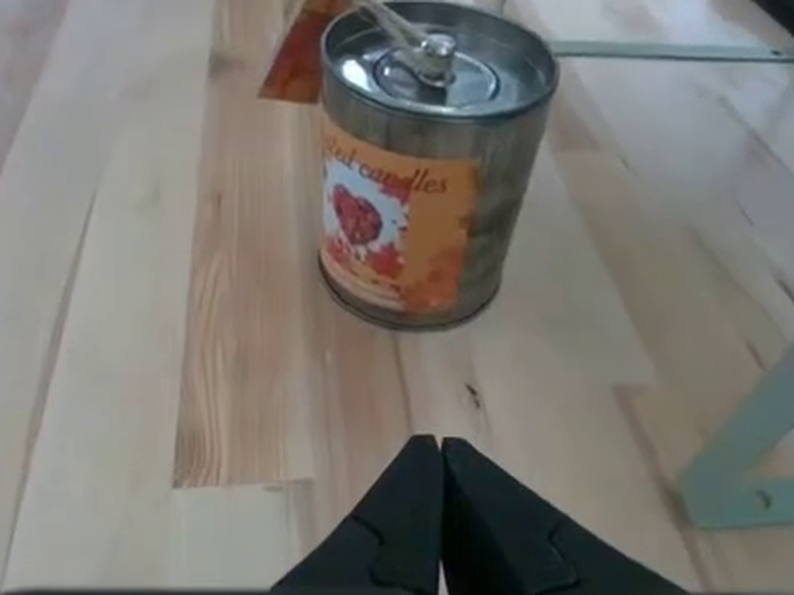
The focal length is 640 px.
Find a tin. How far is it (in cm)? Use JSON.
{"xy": [434, 158], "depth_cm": 18.5}
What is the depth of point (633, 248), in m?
0.282
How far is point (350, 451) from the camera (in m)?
0.205
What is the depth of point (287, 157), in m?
0.305
